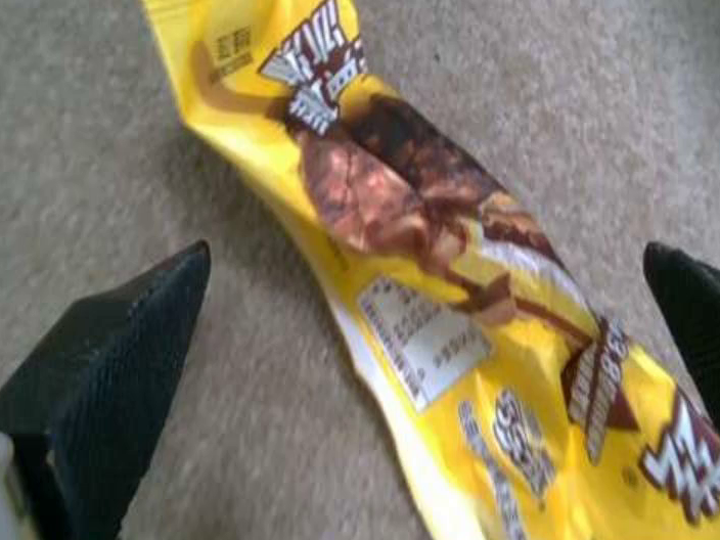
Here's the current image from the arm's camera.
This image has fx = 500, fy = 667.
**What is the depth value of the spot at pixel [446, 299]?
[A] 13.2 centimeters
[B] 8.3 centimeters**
[A] 13.2 centimeters

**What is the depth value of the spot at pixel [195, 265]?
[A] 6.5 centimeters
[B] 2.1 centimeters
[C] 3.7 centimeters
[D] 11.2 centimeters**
[D] 11.2 centimeters

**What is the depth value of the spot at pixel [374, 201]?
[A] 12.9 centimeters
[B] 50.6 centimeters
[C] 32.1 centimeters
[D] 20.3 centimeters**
[A] 12.9 centimeters

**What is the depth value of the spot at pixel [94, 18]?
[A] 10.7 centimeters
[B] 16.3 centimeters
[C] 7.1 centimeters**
[B] 16.3 centimeters

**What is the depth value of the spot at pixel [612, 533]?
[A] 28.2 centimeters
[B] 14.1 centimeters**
[B] 14.1 centimeters

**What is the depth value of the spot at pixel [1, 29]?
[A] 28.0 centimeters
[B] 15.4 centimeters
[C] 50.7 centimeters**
[B] 15.4 centimeters

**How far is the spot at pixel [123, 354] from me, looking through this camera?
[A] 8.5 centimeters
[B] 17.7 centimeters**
[A] 8.5 centimeters

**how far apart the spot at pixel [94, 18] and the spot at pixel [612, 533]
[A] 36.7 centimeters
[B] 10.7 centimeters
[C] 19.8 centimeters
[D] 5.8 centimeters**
[C] 19.8 centimeters

